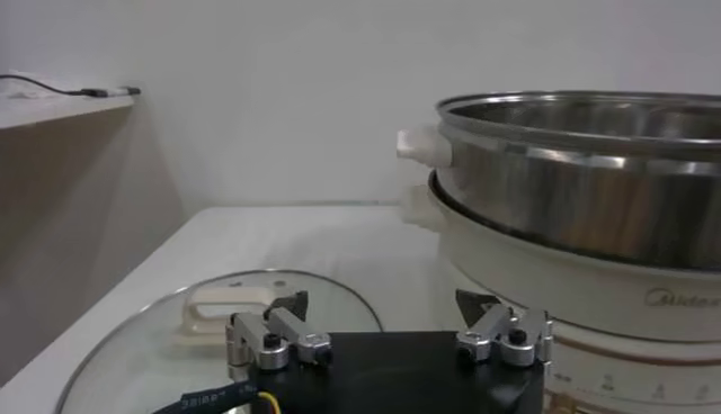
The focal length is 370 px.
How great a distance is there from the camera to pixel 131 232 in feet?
2.45

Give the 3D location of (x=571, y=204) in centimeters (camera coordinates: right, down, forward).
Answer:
(12.4, -0.4, 22.0)

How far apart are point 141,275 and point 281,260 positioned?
18.5cm

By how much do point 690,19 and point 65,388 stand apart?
91.8 centimetres

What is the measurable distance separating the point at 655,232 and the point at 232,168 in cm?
64.1

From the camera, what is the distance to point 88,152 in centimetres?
68.8

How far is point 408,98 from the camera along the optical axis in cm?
63.1

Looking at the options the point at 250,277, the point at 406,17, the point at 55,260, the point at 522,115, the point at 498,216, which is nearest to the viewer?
the point at 498,216

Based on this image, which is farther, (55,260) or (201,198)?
(55,260)

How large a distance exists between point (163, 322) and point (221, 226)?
0.798ft

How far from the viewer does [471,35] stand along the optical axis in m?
0.59

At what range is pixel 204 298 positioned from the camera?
335 millimetres

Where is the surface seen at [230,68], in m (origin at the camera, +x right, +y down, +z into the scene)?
(-0.227, -0.242, 0.624)

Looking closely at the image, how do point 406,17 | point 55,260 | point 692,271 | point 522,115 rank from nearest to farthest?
point 692,271, point 522,115, point 406,17, point 55,260

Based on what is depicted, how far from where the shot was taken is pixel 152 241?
0.75 metres

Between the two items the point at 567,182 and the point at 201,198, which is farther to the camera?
the point at 201,198

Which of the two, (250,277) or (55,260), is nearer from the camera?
(250,277)

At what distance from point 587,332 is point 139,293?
47.6cm

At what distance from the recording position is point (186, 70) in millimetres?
629

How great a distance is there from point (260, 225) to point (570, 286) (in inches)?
19.47

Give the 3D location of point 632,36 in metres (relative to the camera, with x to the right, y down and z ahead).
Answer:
(0.424, -0.275, 0.578)

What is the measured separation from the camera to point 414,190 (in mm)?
375

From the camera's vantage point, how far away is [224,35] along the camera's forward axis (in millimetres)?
606
